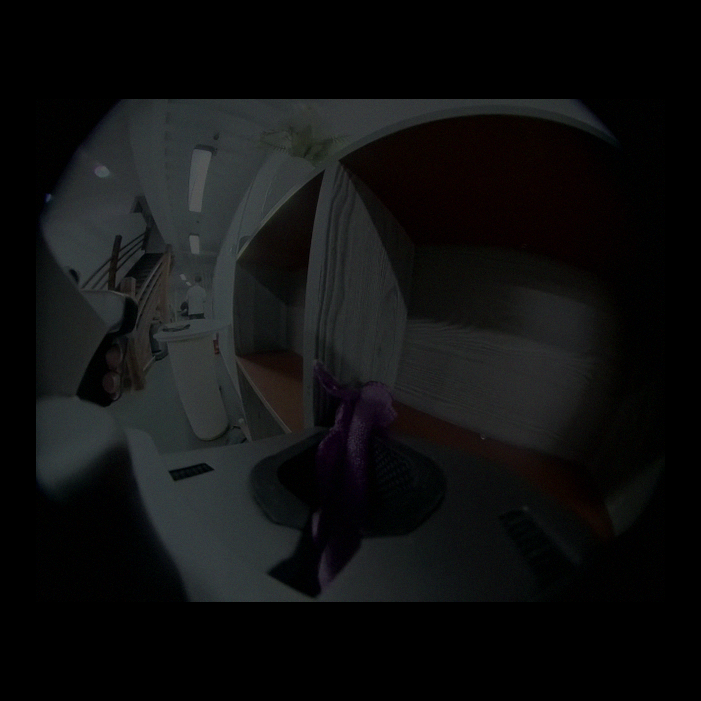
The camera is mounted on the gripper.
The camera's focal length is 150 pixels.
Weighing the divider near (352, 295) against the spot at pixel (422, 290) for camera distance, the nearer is the divider near (352, 295).
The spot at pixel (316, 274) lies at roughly 0.07 m from the camera.
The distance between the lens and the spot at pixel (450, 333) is 0.15 m.
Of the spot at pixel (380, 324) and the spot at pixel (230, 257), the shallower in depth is the spot at pixel (380, 324).
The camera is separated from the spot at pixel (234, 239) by 0.92 m.
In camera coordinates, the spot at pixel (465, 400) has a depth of 0.14 m.
